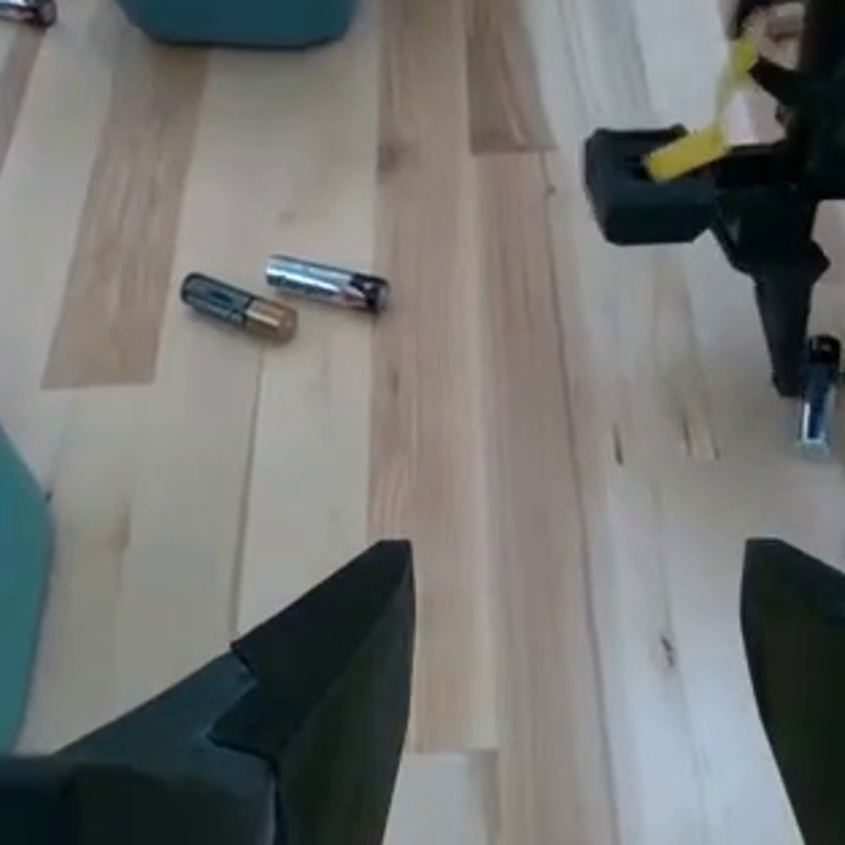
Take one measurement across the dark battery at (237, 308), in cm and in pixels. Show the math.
Real size ~ 5.1 cm
Edges: (181, 285), (292, 330)
Size in pixels = sqrt((292 - 181)**2 + (330 - 285)**2) = 120 px
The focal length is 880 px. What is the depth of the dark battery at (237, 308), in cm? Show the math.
Depth = focal length * real size / size in pixels = 880 * 5.1 / 120 = 37.4 cm
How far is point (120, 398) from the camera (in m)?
0.344
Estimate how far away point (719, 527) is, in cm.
30.9
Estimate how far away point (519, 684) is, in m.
0.285
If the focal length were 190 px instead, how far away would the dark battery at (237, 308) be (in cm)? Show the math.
Depth = focal length * real size / size in pixels = 190 * 5.1 / 120 = 8.1 cm
